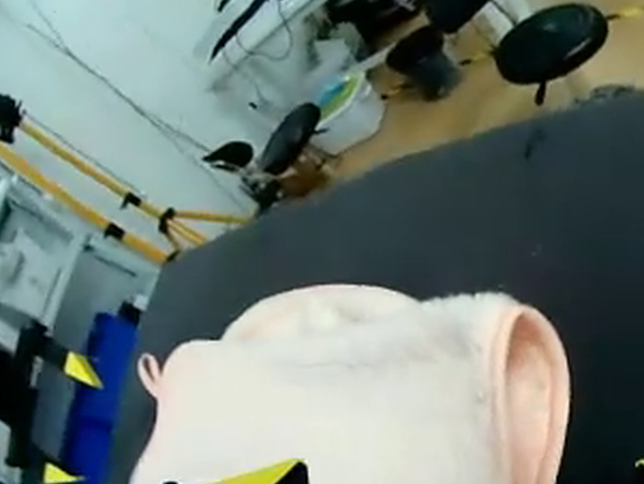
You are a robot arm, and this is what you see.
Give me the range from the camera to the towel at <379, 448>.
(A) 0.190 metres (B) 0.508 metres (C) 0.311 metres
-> (A) 0.190 metres
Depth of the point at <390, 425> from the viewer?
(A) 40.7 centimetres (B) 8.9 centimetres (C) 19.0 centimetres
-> (C) 19.0 centimetres
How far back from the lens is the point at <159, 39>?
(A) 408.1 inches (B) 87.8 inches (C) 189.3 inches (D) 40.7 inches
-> (B) 87.8 inches
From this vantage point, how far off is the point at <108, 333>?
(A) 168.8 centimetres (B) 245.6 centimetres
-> (A) 168.8 centimetres
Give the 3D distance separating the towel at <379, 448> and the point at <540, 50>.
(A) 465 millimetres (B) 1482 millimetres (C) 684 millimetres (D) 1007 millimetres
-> (D) 1007 millimetres
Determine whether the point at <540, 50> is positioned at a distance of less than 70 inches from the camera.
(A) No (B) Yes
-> (B) Yes
